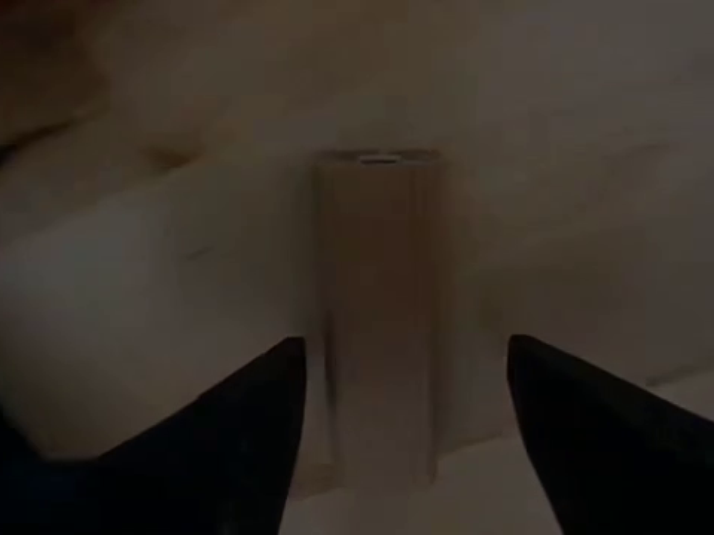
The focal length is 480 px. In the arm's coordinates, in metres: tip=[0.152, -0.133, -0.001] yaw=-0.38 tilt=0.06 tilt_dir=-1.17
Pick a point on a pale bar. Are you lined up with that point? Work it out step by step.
Pale bar: pixel (380, 311)
Spot straight below the gripper: (405, 343)
Error right in the image ~ -0.006 m
Error up in the image ~ 0.008 m
Image right, in the arm's axes = (cos(yaw), sin(yaw)) = (cos(-0.38), sin(-0.38)) = (0.929, -0.371)
Image up, in the arm's axes = (-sin(yaw), cos(yaw)) = (0.371, 0.929)
Move = error right * image right + error up * image up = -0.006 * (0.929, -0.371) + 0.008 * (0.371, 0.929) = (-0.003, 0.010) m
Target = tip + move = (0.152, -0.133) + (-0.003, 0.010) = (0.149, -0.123) m
Length of the move = sqrt((-0.003)**2 + 0.010**2) = 0.010 m
Lined up (within 0.02 m)? 0.010 < 0.02, so yes
